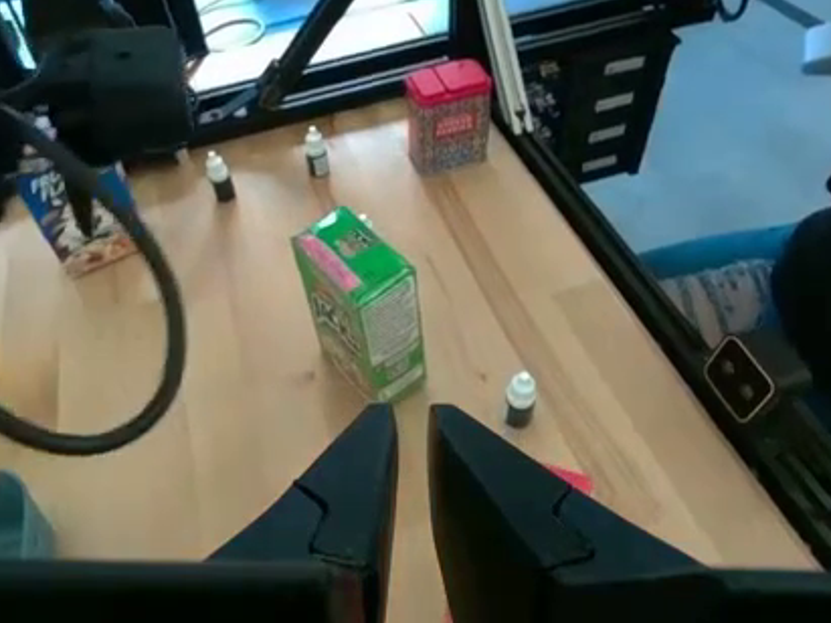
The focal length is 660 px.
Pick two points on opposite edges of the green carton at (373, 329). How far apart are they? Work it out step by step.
True size ≈ 13.1 cm
Endpoints: (339, 209), (393, 400)
Size in pixels = √((393 - 339)² + (400 - 209)²) = 198 px
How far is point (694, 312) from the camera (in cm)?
69.8
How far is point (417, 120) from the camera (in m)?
0.561
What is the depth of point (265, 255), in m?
0.554
